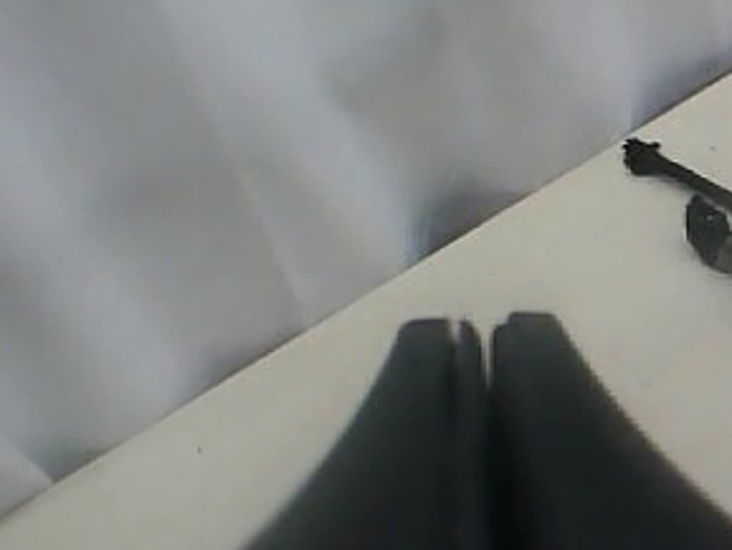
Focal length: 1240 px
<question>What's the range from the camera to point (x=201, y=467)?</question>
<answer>565 millimetres</answer>
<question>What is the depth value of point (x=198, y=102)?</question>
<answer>509 millimetres</answer>
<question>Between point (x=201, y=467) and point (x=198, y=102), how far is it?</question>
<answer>162 millimetres</answer>
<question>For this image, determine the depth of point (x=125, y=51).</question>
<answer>483 millimetres</answer>
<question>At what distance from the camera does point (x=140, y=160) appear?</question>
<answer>515 millimetres</answer>
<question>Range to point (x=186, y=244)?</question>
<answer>548 millimetres</answer>
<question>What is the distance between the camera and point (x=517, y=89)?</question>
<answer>583 millimetres</answer>
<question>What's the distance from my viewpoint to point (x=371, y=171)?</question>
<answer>573 millimetres</answer>
